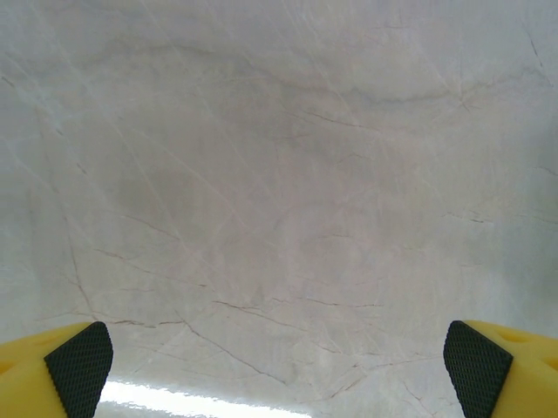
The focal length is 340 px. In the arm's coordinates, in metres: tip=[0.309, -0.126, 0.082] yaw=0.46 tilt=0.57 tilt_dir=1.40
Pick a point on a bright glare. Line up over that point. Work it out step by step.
Bright glare: pixel (179, 404)
Spot straight below the gripper: (224, 288)
Gap right in the image ≈ -0.020 m
Gap up in the image ≈ -0.049 m
Image right, in the arm's axes = (cos(yaw), sin(yaw)) = (cos(0.46), sin(0.46)) = (0.896, 0.444)
Image up, in the arm's axes = (-sin(yaw), cos(yaw)) = (-0.444, 0.896)
Move = gap right · image right + gap up · image up = -0.020 · (0.896, 0.444) + (-0.049) · (-0.444, 0.896) = (0.004, -0.053) m
New position = tip + move = (0.309, -0.126) + (0.004, -0.053) = (0.313, -0.179) m
Distance to move = √(0.004² + (-0.053)²) = 0.053 m
Lined up before the move (within 0.02 m)? 0.053 ≥ 0.02, so no
